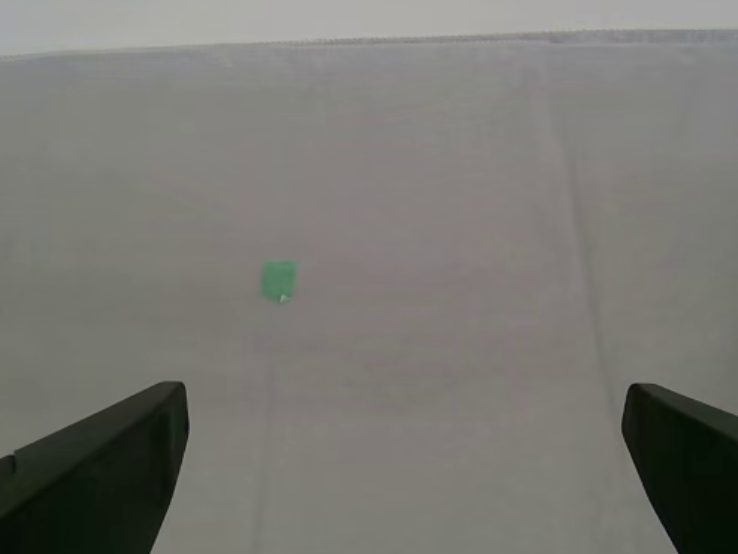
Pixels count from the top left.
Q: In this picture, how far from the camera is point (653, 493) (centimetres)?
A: around 9.7 cm
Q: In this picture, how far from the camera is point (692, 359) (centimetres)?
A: around 30.2 cm
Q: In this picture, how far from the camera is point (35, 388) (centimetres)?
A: around 29.9 cm
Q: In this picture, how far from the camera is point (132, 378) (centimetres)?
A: around 30.1 cm
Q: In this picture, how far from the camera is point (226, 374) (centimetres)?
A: around 30.1 cm
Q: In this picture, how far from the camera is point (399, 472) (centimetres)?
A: around 27.4 cm
